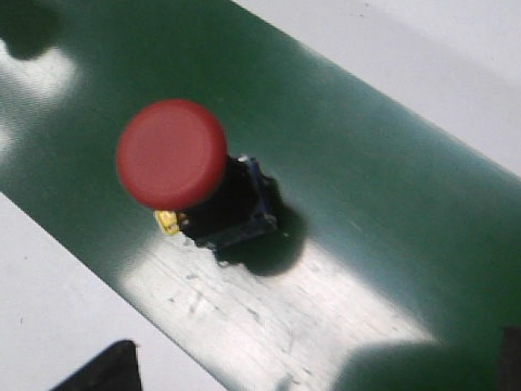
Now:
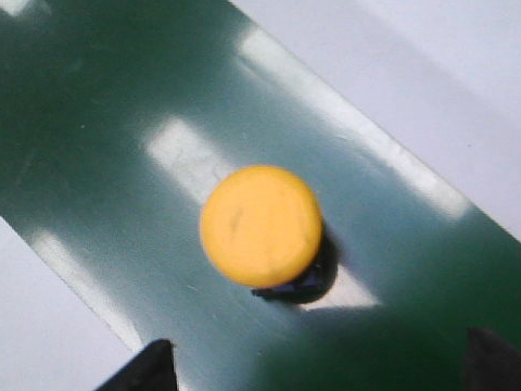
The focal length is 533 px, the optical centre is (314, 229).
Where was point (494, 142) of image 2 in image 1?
out of view
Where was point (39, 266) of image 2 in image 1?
[135, 329]
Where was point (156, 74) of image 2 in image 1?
[242, 127]
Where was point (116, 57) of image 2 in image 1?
hidden
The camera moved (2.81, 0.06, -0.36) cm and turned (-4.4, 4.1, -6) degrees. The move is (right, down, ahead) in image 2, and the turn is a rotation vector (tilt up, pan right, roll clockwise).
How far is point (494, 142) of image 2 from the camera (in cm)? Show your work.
Match in image 1: out of view, so can't triangulate
Estimated depth ≈ 30.7 cm
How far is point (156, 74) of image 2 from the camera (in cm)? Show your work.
Match in image 1: (242, 127)
Lens distortion: small
Without the rotation = (242, 127) rotated by (4.4, -4.1, 6) degrees = (215, 73)
Parallax in x = 215 - 156 = 59 px
Pixels from centre = 215 - 314 = -99 px
Depth = (focal length * move right - pixels from centre * move ahead) / parallax = (533 * 2.81 - (-99) * (-0.36)) / 59 = (1497.73 - 35.64) / 59 = 1462.09 / 59 = 24.8 cm
